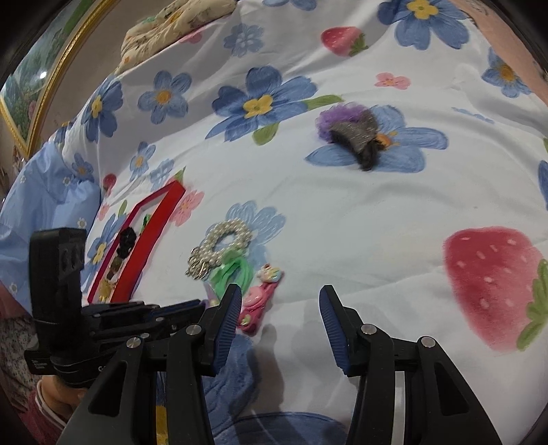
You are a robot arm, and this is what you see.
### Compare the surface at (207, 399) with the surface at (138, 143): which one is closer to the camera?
The surface at (207, 399).

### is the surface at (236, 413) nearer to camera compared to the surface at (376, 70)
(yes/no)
Yes.

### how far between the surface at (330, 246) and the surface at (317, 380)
10.3 cm.

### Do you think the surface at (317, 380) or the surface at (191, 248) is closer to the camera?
The surface at (317, 380).

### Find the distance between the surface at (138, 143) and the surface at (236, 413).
75.0 cm.

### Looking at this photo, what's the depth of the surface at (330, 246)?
16.8 cm.

